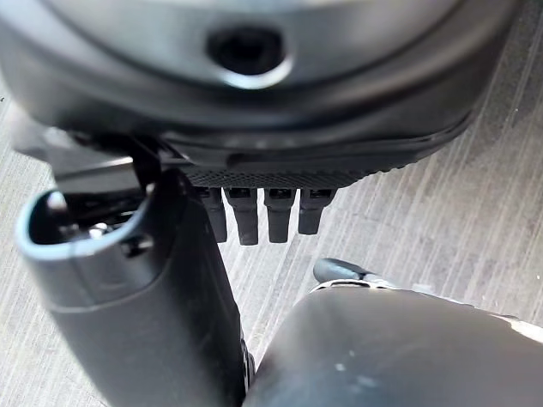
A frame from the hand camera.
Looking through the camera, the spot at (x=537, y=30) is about 602 mm away.
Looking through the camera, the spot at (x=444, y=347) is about 88 mm away.
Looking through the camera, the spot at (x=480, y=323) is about 109 mm away.
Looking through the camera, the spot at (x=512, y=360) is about 91 mm away.
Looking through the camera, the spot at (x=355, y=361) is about 79 mm away.
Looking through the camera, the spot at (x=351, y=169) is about 77 mm away.
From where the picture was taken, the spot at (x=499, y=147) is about 589 mm away.
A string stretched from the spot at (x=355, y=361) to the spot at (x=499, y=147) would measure 727 mm.
